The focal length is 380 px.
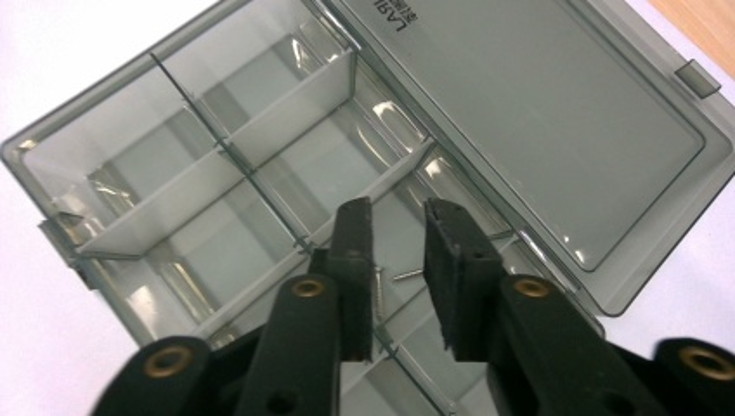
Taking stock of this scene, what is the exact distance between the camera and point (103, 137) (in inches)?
6.40

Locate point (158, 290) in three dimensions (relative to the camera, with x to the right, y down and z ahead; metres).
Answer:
(-0.094, 0.037, 0.169)

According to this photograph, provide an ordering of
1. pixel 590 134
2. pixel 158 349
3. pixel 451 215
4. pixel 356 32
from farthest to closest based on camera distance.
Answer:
1. pixel 590 134
2. pixel 356 32
3. pixel 451 215
4. pixel 158 349

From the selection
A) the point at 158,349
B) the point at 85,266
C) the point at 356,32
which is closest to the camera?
the point at 158,349

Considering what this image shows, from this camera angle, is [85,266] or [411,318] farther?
[411,318]

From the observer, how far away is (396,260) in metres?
0.176

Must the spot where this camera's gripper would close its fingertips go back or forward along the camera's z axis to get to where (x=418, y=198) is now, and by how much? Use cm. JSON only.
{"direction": "forward", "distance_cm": 6.9}

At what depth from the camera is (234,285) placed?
0.560 ft

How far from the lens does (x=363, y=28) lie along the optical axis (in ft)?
0.590

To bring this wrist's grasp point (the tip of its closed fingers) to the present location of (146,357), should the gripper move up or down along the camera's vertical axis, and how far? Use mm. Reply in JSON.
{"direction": "down", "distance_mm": 17}

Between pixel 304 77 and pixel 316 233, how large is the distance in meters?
0.081

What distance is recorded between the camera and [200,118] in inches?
6.92

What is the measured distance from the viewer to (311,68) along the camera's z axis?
190 mm

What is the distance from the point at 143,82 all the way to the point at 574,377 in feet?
0.569

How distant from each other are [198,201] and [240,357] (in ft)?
0.373

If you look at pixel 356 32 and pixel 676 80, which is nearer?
pixel 356 32

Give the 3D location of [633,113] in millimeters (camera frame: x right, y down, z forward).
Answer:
(134, -47, 187)

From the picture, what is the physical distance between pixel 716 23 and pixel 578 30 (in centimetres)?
8.8

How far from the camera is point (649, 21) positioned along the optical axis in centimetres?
20.2

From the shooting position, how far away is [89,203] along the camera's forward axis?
17.4 centimetres

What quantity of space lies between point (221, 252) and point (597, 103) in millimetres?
197

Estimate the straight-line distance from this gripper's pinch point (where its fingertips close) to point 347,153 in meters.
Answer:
0.081

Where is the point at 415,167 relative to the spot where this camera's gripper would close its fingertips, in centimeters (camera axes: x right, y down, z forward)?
(1.3, -2.5, 6.0)

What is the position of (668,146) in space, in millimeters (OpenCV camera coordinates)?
(149, -30, 185)

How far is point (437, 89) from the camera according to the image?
177mm

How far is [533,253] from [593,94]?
0.327 ft

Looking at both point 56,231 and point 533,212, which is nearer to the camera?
point 56,231
